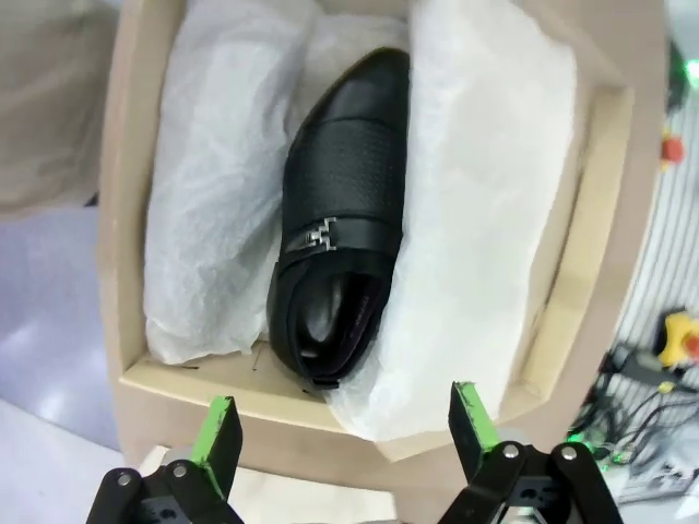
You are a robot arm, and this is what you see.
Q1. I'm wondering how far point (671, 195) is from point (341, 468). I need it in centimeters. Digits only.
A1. 46.5

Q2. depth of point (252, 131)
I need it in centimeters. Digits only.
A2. 24.3

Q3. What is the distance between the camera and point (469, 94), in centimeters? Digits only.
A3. 19.6

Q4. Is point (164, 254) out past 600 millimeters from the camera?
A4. no

